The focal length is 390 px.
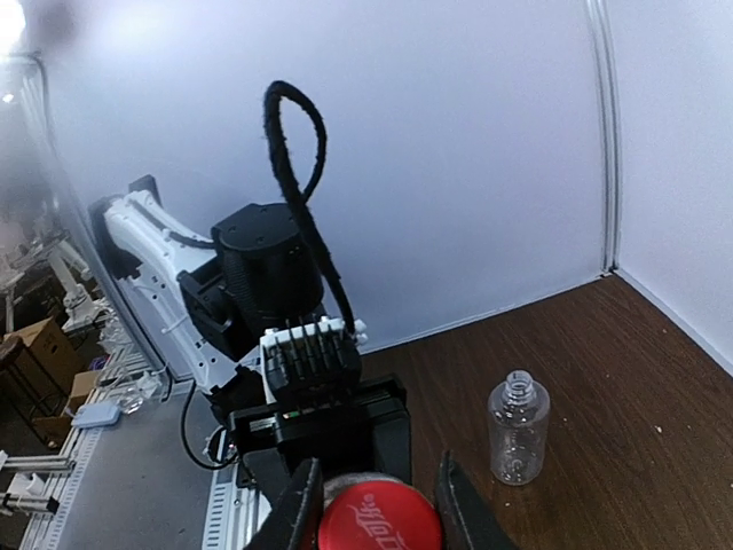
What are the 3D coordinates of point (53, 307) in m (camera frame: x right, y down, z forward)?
(-2.924, 0.322, 2.725)

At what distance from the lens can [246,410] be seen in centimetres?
19.5

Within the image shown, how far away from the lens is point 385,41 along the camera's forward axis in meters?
0.53

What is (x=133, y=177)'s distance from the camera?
1.831ft

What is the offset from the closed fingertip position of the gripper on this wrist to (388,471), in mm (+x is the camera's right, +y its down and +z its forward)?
(6, 41, 79)

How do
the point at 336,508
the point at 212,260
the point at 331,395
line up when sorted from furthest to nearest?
1. the point at 212,260
2. the point at 331,395
3. the point at 336,508

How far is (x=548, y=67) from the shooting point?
57.3 centimetres

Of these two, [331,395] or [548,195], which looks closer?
[331,395]

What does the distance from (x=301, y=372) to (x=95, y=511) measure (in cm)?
69.5

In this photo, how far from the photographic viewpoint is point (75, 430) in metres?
0.68

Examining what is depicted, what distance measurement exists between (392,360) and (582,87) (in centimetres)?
62.2

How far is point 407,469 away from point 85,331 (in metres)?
1.38

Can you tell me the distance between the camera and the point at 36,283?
2.61 m

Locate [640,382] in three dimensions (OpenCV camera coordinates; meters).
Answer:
(0.409, 0.167, 0.479)

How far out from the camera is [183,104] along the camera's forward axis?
1.721ft

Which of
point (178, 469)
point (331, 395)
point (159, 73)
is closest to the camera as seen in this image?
point (331, 395)

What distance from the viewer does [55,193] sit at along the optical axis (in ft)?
1.72

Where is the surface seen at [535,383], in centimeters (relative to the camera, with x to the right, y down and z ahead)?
(17.1, 11.6, 37.2)

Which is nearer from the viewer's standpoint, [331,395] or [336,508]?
[336,508]

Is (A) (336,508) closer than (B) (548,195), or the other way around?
(A) (336,508)

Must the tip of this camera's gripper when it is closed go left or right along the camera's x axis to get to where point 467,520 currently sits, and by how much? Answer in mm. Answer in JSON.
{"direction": "right", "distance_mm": 17}

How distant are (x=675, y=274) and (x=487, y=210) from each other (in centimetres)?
38.2

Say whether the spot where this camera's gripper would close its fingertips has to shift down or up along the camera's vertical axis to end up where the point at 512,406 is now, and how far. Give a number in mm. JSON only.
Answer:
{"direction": "down", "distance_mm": 82}

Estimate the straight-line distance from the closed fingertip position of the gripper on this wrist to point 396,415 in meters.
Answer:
0.10

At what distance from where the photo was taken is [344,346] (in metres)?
0.14

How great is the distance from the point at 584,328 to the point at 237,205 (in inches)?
24.96

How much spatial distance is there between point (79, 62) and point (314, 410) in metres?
0.67
